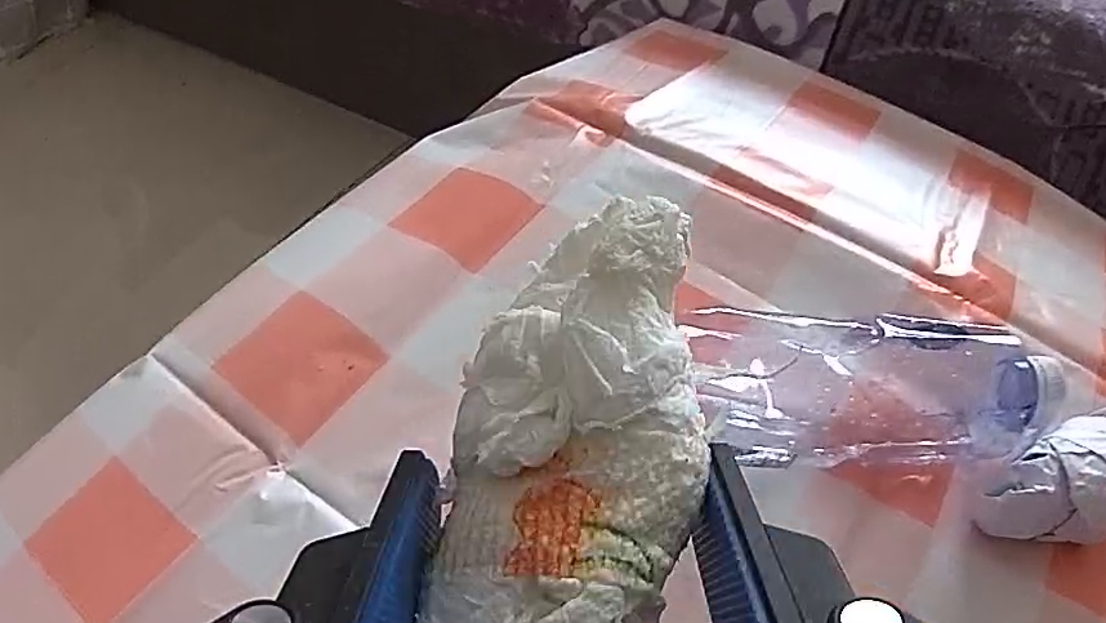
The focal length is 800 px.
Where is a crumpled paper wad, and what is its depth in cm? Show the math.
Location: (570, 458)
Opposite edges: (452, 465), (699, 514)
Size in the image = √((699 - 452)² + (514 - 465)²) = 252 px
Physical size ≈ 3.5 cm
Depth = focal length · physical size / size in the image = 800 · 3.5 / 252 = 11.1 cm
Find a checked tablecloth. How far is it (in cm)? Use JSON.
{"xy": [93, 523], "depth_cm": 25.8}
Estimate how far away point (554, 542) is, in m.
0.10
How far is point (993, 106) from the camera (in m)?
0.49
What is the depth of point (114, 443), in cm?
28.3
